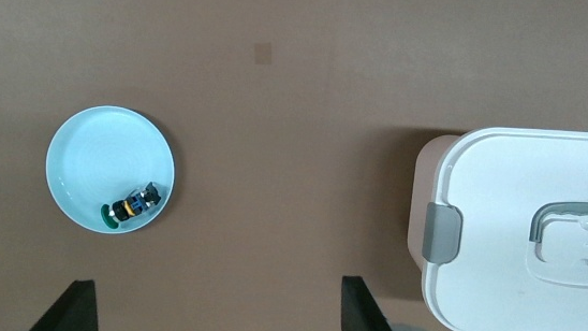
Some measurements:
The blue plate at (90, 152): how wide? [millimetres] About 186mm, judging by the image.
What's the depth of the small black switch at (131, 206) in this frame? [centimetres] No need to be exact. About 58cm.
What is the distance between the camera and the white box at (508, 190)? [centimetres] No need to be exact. Around 44cm.
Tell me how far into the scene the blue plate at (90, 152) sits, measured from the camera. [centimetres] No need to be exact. Its depth is about 60cm.
